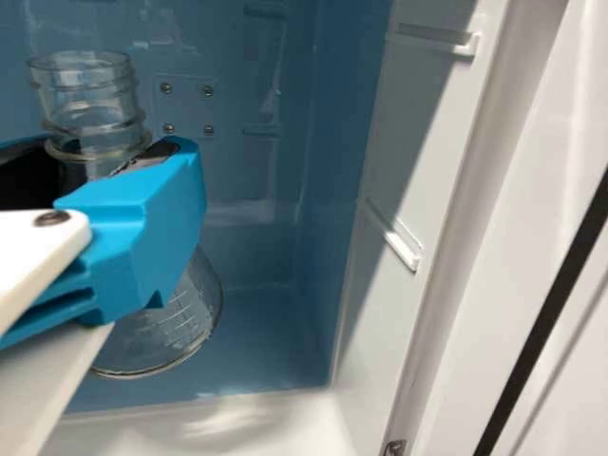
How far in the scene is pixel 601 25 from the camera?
119mm

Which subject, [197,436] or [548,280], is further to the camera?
[197,436]

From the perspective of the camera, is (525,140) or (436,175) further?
(436,175)

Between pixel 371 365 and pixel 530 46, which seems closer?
pixel 530 46

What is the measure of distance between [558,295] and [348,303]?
14.2cm

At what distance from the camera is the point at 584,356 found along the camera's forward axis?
0.146 meters

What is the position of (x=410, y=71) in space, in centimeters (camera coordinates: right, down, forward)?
(5.0, -7.0, 18.6)

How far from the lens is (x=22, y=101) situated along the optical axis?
280 mm

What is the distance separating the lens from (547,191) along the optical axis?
14.0cm

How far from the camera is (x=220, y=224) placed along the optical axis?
0.377 metres

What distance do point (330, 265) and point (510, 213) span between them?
0.548 feet

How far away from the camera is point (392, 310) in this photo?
0.211 meters

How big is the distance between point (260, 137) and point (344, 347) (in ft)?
0.598

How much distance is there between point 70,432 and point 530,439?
0.263 metres

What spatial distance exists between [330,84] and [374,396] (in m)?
0.210

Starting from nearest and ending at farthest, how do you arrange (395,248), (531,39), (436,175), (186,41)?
(531,39), (436,175), (395,248), (186,41)

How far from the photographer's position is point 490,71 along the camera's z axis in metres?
0.141

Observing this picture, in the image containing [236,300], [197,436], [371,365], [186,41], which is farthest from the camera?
[236,300]

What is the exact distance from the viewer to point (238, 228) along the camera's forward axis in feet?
1.255

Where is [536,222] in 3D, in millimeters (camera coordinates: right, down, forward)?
(82, -2, 145)

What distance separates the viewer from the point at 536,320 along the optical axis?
152 millimetres

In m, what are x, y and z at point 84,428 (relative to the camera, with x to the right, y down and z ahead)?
(-0.140, 0.130, 0.270)

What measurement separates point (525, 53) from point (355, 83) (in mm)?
123
